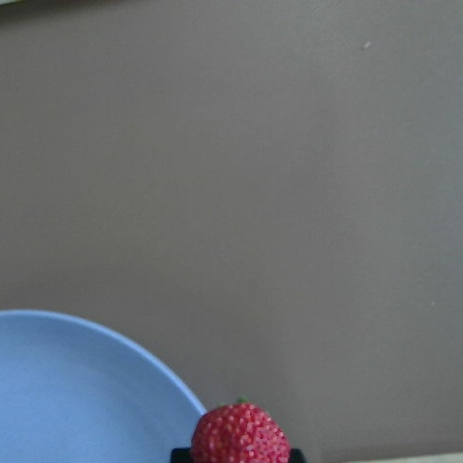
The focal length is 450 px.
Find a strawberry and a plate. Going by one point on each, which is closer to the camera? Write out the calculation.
Strawberry: pixel (236, 433), depth ≈ 12.7 cm
Plate: pixel (7, 386), depth ≈ 24.7 cm
Depths: 12.7 < 24.7
Closer: strawberry
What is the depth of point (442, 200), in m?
0.233
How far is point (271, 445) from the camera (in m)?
0.127
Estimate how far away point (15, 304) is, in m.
0.256
